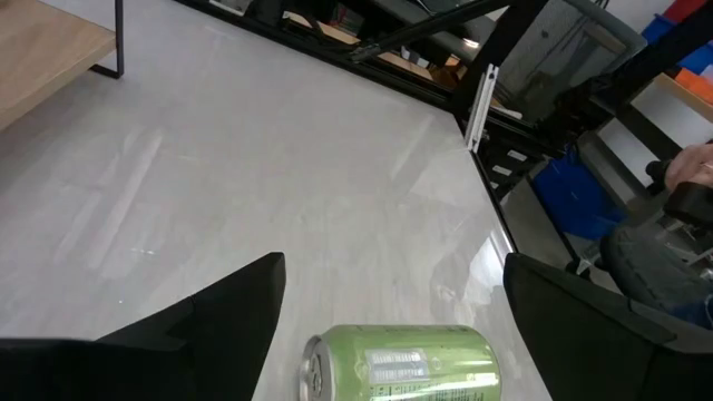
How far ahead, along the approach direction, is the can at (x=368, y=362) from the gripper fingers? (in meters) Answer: Approximately 0.055m.
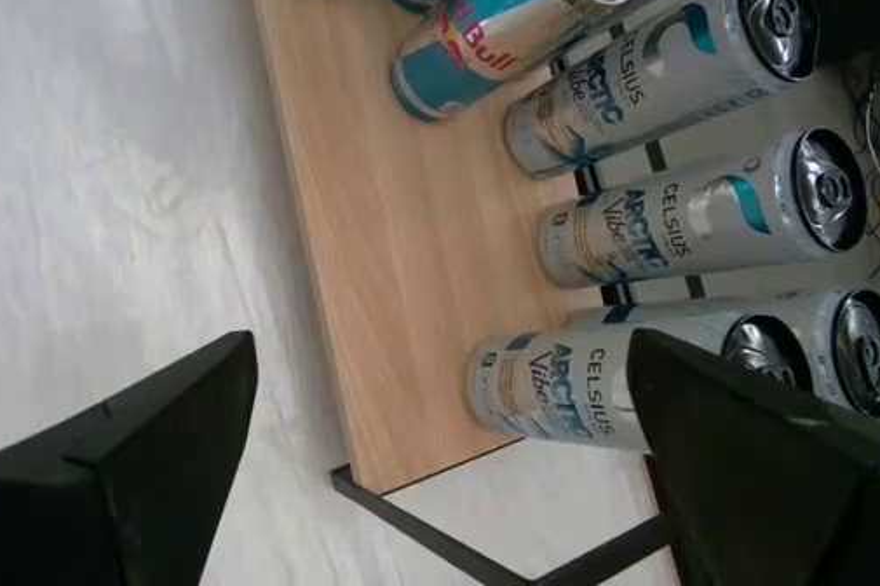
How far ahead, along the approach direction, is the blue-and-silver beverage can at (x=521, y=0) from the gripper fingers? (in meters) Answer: Approximately 0.170m.
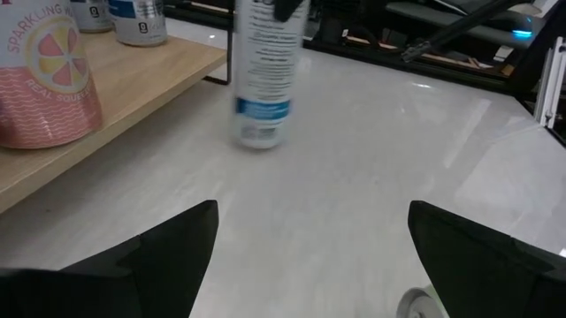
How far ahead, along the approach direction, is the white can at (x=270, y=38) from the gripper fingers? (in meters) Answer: Approximately 0.142m.
